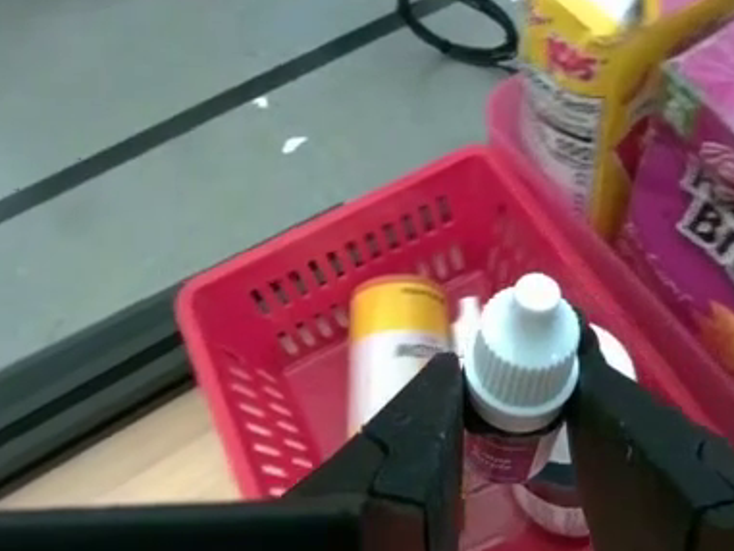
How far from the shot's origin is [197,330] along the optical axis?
19.1 cm

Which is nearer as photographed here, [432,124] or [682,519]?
[682,519]

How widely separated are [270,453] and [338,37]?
152.6 centimetres

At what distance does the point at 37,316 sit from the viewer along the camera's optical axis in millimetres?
1320

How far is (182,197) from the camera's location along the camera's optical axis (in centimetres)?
140.0

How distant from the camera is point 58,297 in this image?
4.369 ft

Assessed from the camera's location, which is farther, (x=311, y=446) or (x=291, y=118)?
(x=291, y=118)

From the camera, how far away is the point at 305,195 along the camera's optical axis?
52.65 inches

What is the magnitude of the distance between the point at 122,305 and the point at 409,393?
1.293m

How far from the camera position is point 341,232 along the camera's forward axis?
0.669 feet

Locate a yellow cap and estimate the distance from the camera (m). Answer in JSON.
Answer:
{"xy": [390, 320], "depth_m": 0.201}

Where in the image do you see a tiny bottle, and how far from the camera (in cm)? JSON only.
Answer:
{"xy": [521, 367], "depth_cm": 8.5}

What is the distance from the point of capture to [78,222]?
1.423 m

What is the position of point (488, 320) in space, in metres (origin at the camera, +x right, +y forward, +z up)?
(0.018, 0.088, -0.006)

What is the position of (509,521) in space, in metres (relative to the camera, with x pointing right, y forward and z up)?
(0.045, 0.193, -0.077)

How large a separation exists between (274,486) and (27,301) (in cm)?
133.5

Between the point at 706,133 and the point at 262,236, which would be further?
the point at 262,236

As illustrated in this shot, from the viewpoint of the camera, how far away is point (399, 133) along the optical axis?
4.507 feet

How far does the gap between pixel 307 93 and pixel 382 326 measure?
1.370 metres

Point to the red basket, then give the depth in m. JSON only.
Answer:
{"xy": [297, 299], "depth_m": 0.216}
